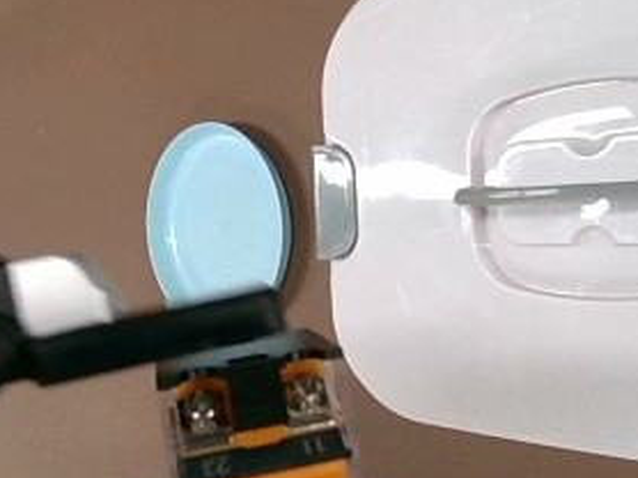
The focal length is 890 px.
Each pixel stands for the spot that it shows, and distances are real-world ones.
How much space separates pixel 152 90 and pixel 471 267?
0.496m

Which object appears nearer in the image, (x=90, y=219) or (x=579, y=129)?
(x=579, y=129)

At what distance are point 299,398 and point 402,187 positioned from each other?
329mm

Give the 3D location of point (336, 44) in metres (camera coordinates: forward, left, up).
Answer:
(0.478, -0.009, 0.105)

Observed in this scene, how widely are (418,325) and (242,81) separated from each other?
36.8 centimetres

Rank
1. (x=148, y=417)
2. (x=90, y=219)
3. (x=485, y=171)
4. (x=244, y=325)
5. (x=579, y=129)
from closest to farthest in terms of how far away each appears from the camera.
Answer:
(x=244, y=325)
(x=579, y=129)
(x=485, y=171)
(x=148, y=417)
(x=90, y=219)

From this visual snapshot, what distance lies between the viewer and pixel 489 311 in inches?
16.91

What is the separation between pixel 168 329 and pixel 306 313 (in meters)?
0.561

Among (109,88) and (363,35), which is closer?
(363,35)

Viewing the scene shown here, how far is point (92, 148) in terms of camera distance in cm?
91.6

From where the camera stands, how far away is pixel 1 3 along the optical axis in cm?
103.2

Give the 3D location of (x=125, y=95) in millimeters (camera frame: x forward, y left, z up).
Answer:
(873, 191, 142)

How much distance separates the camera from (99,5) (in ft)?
2.941

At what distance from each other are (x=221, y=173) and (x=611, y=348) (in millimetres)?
425

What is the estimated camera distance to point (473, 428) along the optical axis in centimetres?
44.2

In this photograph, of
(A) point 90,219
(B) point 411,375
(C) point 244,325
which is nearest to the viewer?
(C) point 244,325

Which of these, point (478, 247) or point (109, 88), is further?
point (109, 88)

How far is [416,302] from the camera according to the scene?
1.502 ft

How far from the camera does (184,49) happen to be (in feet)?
2.652

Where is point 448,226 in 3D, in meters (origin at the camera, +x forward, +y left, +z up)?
(0.442, -0.064, 0.007)

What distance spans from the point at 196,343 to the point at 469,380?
0.313 m

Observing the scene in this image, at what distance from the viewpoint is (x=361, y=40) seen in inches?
18.39

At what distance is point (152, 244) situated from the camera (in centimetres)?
79.4
